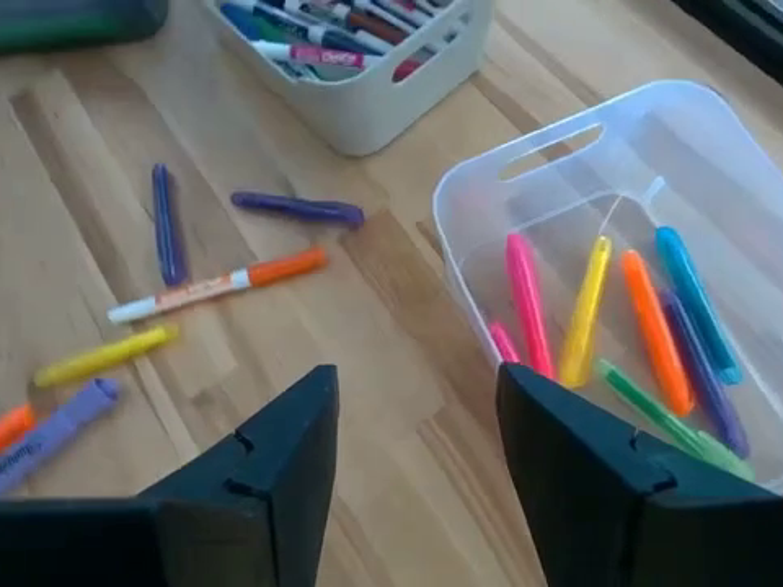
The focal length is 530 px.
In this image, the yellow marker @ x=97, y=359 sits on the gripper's left.
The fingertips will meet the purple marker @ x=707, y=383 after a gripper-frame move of 0.158 m right, 0.080 m down and 0.138 m forward.
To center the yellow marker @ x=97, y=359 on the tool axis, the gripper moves 0.174 m left and 0.090 m down.
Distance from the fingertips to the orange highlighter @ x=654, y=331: 0.211 m.
